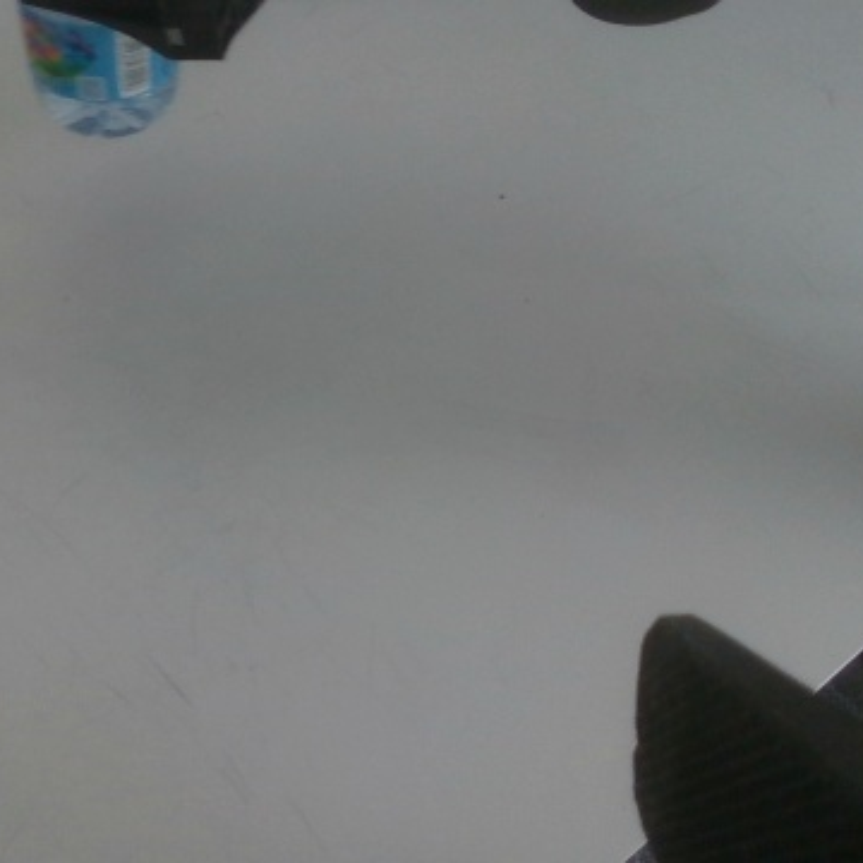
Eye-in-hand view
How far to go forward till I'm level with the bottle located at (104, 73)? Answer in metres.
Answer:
0.335 metres.
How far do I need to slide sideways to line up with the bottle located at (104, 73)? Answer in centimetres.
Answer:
Around 7.0 centimetres left.
